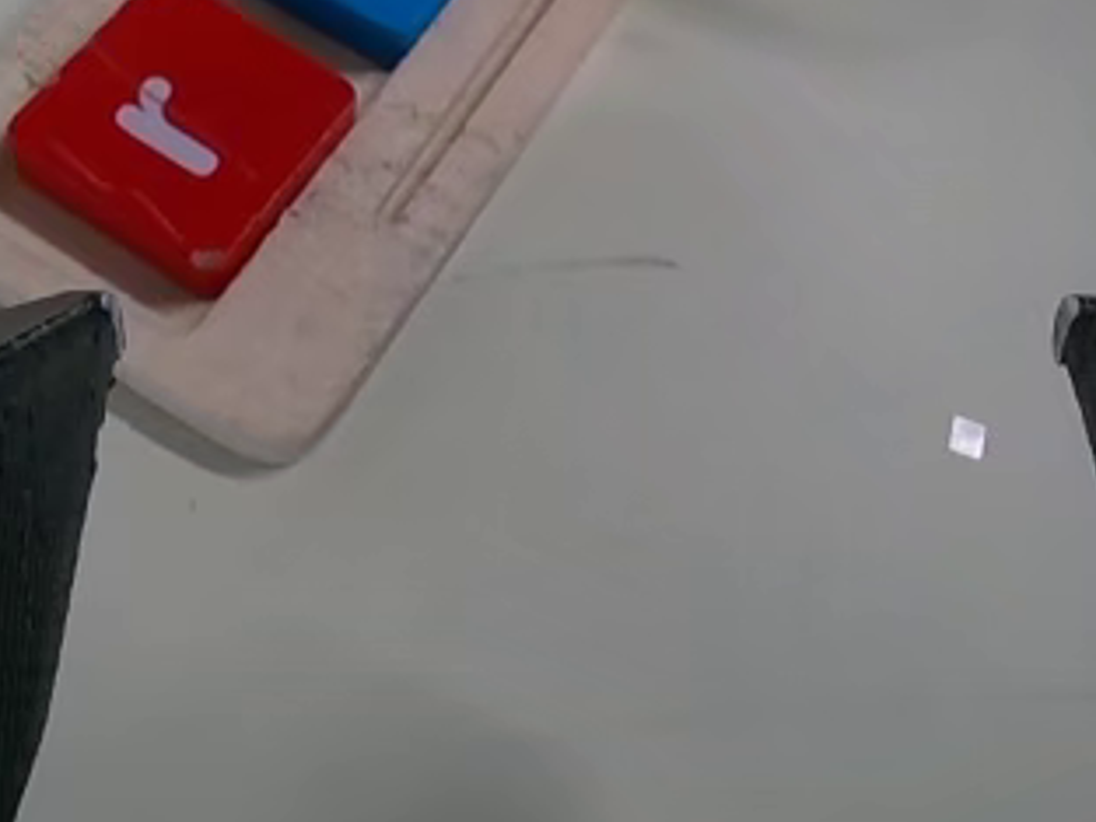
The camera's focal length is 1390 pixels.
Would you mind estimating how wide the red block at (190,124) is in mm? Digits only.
31
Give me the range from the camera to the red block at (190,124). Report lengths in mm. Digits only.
163
